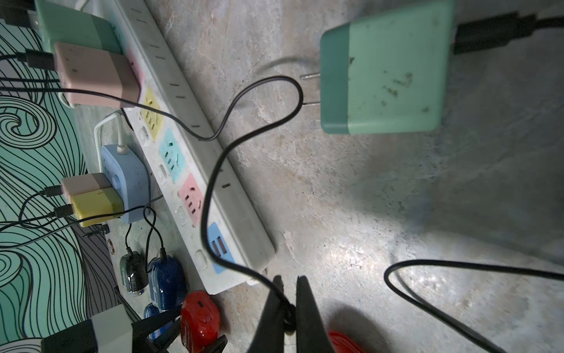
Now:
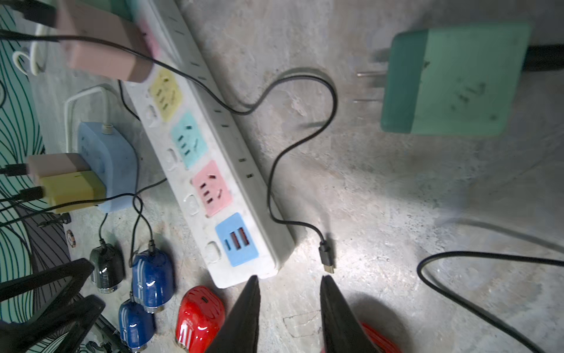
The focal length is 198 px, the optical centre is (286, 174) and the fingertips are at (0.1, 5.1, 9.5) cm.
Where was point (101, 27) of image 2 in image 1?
[92, 64]
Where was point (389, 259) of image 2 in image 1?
[362, 266]
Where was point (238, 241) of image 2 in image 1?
[218, 249]
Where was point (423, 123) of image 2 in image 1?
[357, 123]
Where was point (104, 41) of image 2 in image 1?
[93, 77]
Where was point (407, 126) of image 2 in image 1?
[345, 126]
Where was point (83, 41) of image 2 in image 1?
[74, 80]
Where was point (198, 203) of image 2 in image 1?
[185, 214]
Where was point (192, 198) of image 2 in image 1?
[181, 209]
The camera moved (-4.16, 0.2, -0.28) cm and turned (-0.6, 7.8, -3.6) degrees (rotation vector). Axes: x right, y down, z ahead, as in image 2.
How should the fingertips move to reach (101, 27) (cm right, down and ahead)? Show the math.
Same point in image 1: (92, 64)
Lens distortion: small
With the camera's turn undone = (92, 64) rotated by (0.6, -7.8, 3.6) degrees = (38, 28)
Shift in x = 38 − 101 = -63 px
Pixels from centre = 38 − 286 = -248 px
Depth = (focal length × move right − pixels from centre × move ahead) ÷ shift = (198 × (-4.16) − (-248) × (-0.28)) ÷ (-63) = (-823.68 − 69.44) ÷ (-63) = -893.12 ÷ (-63) = 14.2 cm
Right of the camera ≈ -13.3 cm
Down from the camera ≈ -9.8 cm
Offset = (right, down, depth) − fingertips = (-13.3, -9.8, 14.2) − (0.1, 5.1, 9.5) = (-13.4, -14.9, 4.7) cm
If I closed now, would that point be between the fingertips? no
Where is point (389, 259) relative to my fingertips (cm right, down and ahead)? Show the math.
Same point in image 1: (362, 266)
Lens distortion: small
With the camera's turn undone = (362, 266) rotated by (0.6, -7.8, 3.6) degrees = (327, 264)
Shift in x = 327 − 389 = -62 px
Pixels from centre = 327 − 286 = 41 px
Depth = (focal length × move right − pixels from centre × move ahead) ÷ shift = (198 × (-4.16) − 41 × (-0.28)) ÷ (-62) = (-823.68 − (-11.48)) ÷ (-62) = -812.2 ÷ (-62) = 13.1 cm
Right of the camera ≈ 6.8 cm
Down from the camera ≈ 5.2 cm
Offset = (right, down, depth) − fingertips = (6.8, 5.2, 13.1) − (0.1, 5.1, 9.5) = (6.7, 0.1, 3.6) cm
If I closed now, would that point be between the fingertips? no
